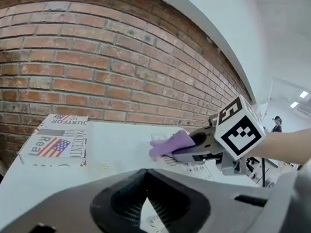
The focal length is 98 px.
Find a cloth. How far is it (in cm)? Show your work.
Position in the image: (169, 145)
Edge pixels: (149, 152), (190, 137)
Size in pixels = √((190 - 149)² + (152 - 137)²) = 44 px
Real size ≈ 10.9 cm
Distance = focal length × real size / size in pixels = 98 × 10.9 / 44 = 24.3 cm
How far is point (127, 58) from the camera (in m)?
0.407
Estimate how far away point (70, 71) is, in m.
0.334
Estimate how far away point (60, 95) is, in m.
0.349
